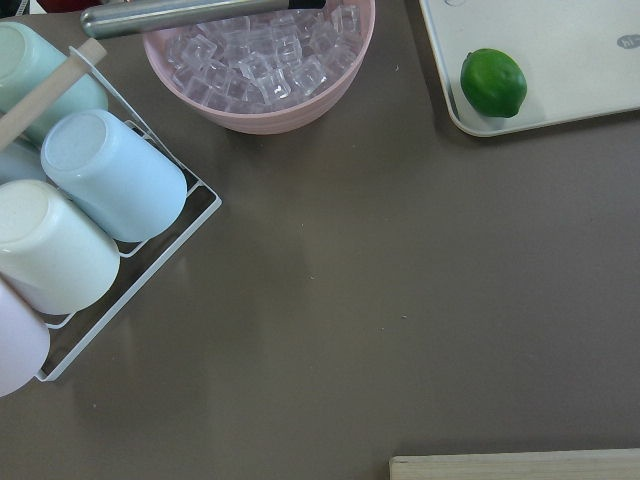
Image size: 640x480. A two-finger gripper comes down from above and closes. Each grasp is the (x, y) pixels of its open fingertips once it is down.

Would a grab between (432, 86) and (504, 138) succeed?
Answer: No

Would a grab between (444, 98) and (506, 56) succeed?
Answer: Yes

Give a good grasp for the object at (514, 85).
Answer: [[451, 67], [529, 112]]

